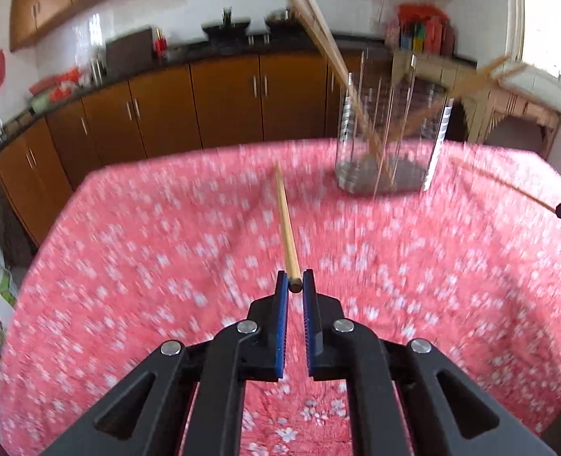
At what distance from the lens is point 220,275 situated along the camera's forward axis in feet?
0.712

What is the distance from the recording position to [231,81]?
1147 mm

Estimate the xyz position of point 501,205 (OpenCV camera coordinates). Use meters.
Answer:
(0.346, -0.031, 0.273)

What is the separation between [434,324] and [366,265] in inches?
3.33

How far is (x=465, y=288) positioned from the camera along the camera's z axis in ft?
0.610

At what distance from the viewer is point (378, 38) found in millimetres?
1433

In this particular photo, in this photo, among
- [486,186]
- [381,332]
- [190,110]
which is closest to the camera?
[381,332]

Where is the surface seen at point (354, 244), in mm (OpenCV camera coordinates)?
(73, 16, 238)

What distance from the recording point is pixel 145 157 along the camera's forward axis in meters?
1.356

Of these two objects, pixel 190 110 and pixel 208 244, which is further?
pixel 190 110

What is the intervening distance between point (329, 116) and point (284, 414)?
1.491 metres

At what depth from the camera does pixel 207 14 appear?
1205mm

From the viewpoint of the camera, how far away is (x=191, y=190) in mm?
317

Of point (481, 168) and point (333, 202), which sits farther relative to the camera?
point (481, 168)

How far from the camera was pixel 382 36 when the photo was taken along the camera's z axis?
142.5 cm

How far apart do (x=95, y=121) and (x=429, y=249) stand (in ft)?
5.601

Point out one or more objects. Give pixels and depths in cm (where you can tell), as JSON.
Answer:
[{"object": "red floral tablecloth", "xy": [136, 260], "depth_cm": 22.9}, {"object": "long wooden chopstick", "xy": [286, 223]}, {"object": "wire utensil holder", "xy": [390, 143]}]

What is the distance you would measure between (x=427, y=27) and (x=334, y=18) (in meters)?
0.710
